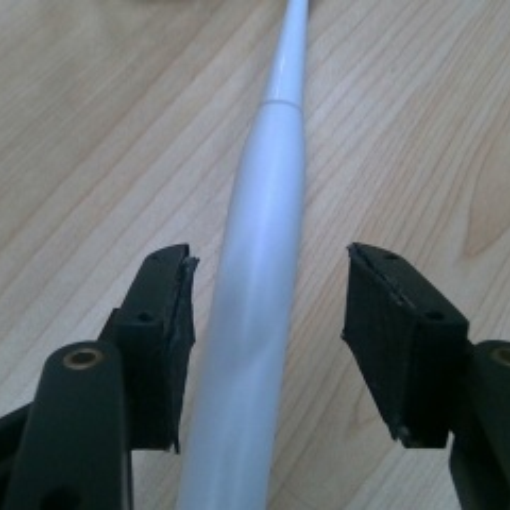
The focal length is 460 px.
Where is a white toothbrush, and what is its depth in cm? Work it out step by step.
Pixel: (256, 298)
Opposite edges: (222, 251), (295, 263)
Size in pixels = √((295 − 222)² + (263 − 251)²) = 74 px
True size ≈ 2.4 cm
Distance = focal length × true size / size in pixels = 460 × 2.4 / 74 = 14.9 cm
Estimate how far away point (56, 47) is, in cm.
18.0
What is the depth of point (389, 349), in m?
0.080
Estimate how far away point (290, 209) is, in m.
0.149
